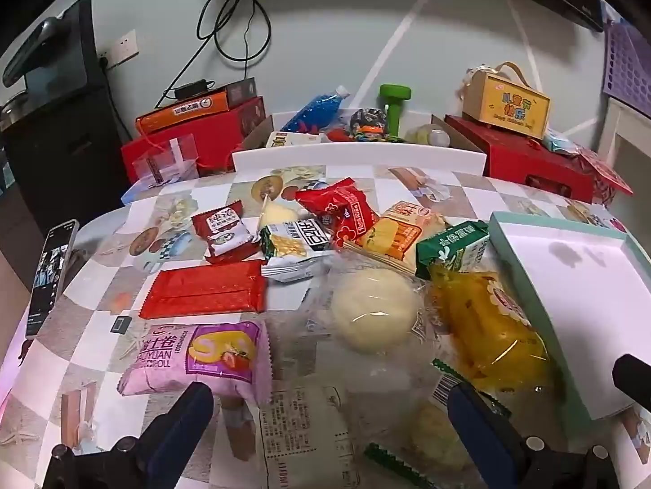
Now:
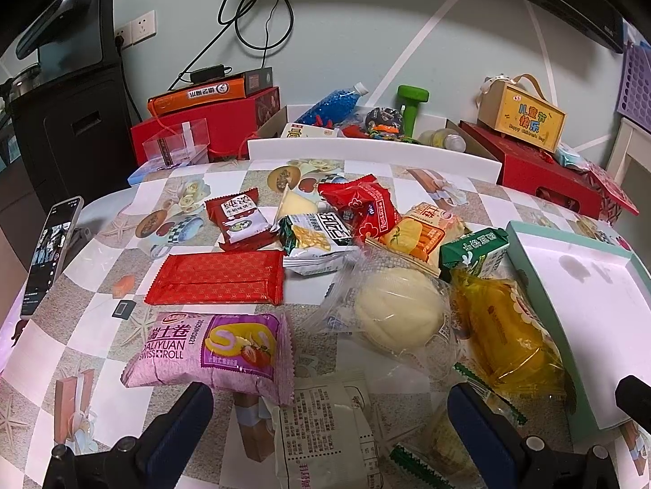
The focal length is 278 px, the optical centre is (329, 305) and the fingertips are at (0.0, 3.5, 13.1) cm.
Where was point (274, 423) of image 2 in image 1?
[256, 423]
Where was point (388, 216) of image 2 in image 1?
[365, 218]
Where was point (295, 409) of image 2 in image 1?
[273, 410]
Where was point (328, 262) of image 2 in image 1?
[306, 268]
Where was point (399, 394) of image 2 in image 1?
[376, 392]
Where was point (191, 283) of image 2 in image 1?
[180, 296]
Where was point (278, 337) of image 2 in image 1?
[257, 342]
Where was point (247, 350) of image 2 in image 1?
[226, 356]
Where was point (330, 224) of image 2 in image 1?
[308, 230]
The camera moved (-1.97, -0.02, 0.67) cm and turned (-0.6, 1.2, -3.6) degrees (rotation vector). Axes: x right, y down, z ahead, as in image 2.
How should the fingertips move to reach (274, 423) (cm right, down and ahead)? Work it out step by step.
Same point in image 1: (256, 423)
Lens distortion: too large to triangulate
Depth by eye ~ 13.4 cm
Right of the camera ~ -2.8 cm
Down from the camera ~ 6.1 cm
Offset = (right, down, depth) - fingertips = (-2.8, 6.1, 13.4) - (0.0, 3.5, 13.1) = (-2.8, 2.6, 0.3) cm
Would the fingertips close on that exact spot? no
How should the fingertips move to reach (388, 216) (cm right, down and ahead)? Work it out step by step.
Same point in image 1: (365, 218)
Lens distortion: too large to triangulate
Depth by eye ~ 22.5 cm
Right of the camera ~ 5.1 cm
Down from the camera ~ -7.7 cm
Offset = (right, down, depth) - fingertips = (5.1, -7.7, 22.5) - (0.0, 3.5, 13.1) = (5.1, -11.2, 9.4) cm
Would the fingertips close on that exact spot? no
